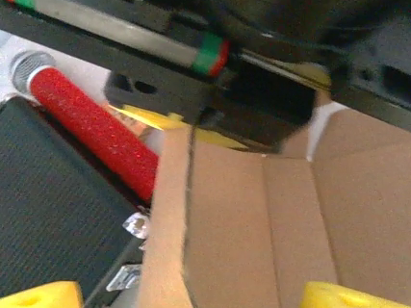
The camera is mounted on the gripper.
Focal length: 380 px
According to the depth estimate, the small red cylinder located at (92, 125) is 35.5 centimetres from the camera.
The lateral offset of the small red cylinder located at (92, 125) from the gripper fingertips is 8.9 centimetres to the left.
